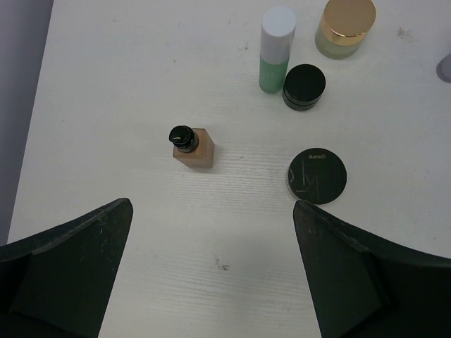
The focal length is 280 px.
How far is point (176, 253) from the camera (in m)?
0.325
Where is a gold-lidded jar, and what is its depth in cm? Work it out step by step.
Pixel: (347, 21)
Opposite edges: (321, 19), (365, 34)
Apparent span = sqrt((365 - 321)^2 + (34 - 19)^2) = 46 px
Physical span ≈ 5.0 cm
Distance from the camera = focal length * physical span / apparent span = 280 * 5.0 / 46 = 30.4 cm
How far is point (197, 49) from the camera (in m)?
0.359
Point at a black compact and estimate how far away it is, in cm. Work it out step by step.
Pixel: (304, 84)
Opposite edges: (292, 108), (313, 66)
Apparent span = sqrt((313 - 292)^2 + (108 - 66)^2) = 47 px
Physical span ≈ 5.1 cm
Distance from the camera = focal length * physical span / apparent span = 280 * 5.1 / 47 = 30.4 cm
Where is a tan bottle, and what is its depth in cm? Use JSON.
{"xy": [193, 144], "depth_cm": 25.8}
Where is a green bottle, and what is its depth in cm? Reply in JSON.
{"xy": [279, 19], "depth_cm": 22.9}
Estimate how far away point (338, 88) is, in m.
0.331
